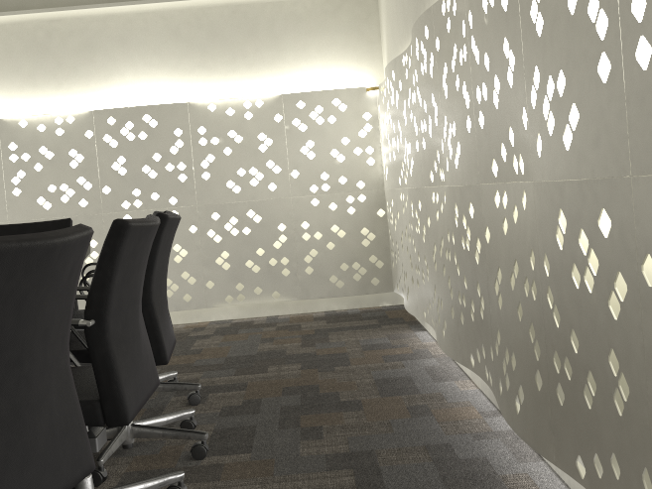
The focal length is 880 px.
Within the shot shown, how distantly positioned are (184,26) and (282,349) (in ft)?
7.73

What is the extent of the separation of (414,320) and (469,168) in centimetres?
244

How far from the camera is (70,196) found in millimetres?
5494

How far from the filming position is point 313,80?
5647mm

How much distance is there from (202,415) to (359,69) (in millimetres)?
3064

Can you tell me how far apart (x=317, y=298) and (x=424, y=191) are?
1.94 m

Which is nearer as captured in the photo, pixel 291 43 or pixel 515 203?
pixel 515 203

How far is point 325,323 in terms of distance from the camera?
17.0ft

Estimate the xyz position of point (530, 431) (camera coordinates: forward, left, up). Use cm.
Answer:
(218, -50, -46)

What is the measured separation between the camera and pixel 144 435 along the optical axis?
2749mm

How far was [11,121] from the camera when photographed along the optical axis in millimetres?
5479

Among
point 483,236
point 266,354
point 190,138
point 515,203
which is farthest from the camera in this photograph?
point 190,138

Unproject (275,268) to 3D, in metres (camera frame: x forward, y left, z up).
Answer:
(5.57, 0.32, -0.15)

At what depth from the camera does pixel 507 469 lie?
7.72 feet

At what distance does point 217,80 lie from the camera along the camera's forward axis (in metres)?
5.63

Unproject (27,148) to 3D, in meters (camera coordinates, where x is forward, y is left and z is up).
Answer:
(5.49, 1.88, 0.60)

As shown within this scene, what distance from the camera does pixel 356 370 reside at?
3786mm

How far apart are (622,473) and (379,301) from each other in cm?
413

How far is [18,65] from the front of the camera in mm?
5591

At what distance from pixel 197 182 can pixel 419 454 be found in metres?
3.32

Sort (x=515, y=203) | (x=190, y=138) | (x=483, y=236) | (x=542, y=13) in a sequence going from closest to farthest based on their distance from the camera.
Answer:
(x=542, y=13)
(x=515, y=203)
(x=483, y=236)
(x=190, y=138)

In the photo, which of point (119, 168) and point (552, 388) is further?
point (119, 168)

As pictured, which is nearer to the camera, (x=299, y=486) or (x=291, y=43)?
(x=299, y=486)
